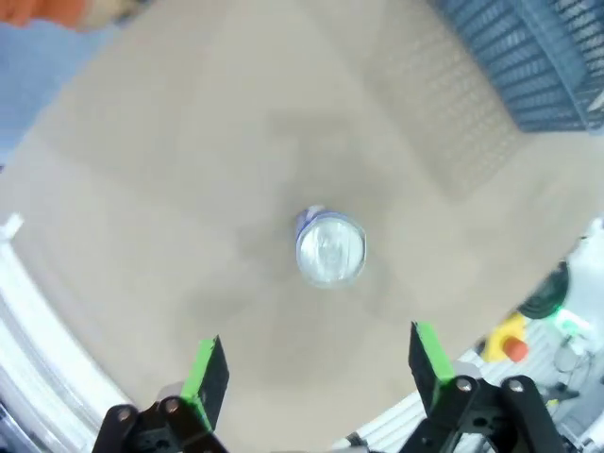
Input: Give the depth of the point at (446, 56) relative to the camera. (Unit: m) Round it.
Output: 0.34
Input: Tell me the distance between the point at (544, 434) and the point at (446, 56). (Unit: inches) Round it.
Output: 16
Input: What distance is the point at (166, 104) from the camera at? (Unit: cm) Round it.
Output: 33
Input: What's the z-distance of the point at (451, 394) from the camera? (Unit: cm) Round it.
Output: 10
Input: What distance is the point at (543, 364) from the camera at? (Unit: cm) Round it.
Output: 59
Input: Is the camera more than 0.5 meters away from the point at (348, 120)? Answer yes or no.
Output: no
